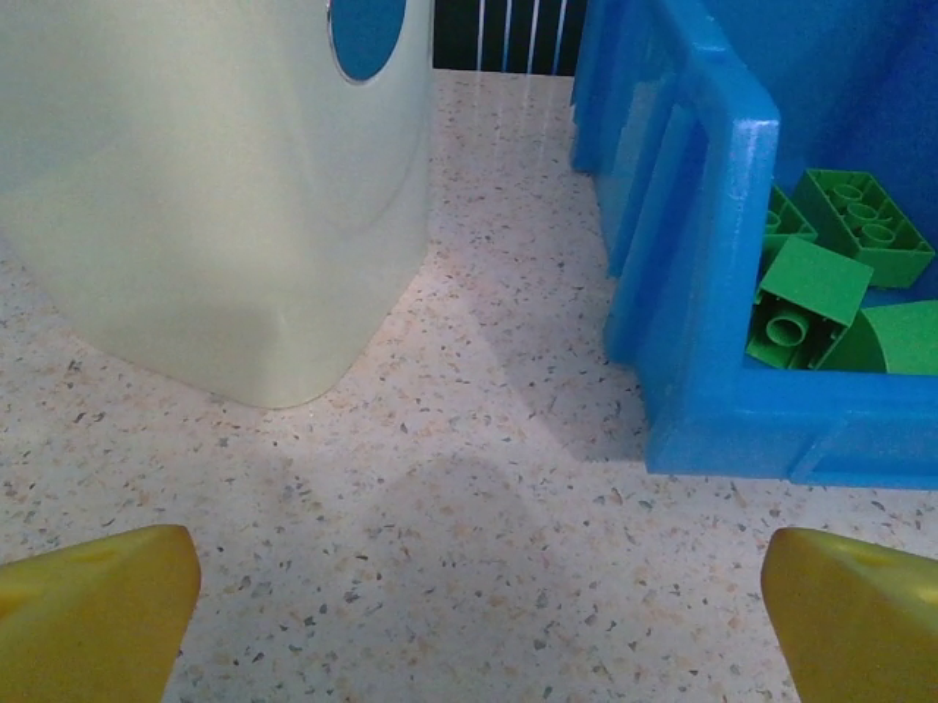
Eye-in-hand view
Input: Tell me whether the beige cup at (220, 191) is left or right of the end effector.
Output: left
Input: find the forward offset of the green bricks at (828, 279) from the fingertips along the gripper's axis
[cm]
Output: around 12.9 centimeters
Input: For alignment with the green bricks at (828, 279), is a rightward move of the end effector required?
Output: yes
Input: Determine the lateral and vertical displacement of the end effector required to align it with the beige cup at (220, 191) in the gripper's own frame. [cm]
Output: 6.0 centimeters left, then 4.6 centimeters up
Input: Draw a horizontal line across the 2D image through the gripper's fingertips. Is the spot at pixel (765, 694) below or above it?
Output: below
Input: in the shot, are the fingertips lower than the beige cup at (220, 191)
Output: yes
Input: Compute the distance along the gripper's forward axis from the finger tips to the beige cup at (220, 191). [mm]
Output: around 66 millimeters
